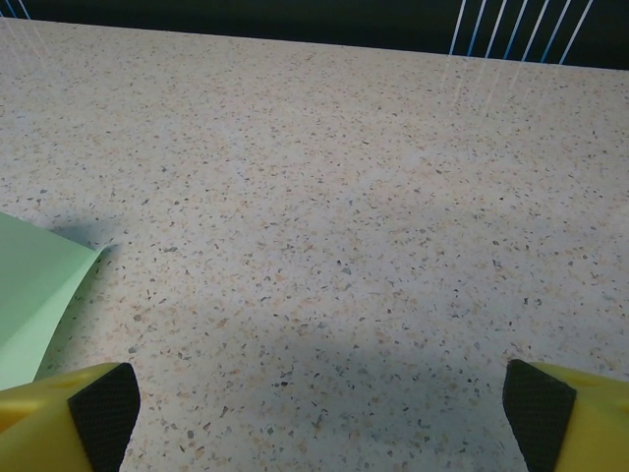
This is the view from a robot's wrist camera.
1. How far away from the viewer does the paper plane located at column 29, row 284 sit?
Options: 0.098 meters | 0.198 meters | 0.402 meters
0.198 meters
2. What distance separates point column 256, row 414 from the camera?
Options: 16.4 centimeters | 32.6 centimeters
16.4 centimeters
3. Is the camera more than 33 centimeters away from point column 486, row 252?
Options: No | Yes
No
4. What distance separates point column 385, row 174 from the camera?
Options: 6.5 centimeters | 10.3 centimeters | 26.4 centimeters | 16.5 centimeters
26.4 centimeters
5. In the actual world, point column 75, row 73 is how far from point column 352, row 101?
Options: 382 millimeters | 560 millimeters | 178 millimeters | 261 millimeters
261 millimeters
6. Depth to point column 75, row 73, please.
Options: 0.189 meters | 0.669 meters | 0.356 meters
0.356 meters
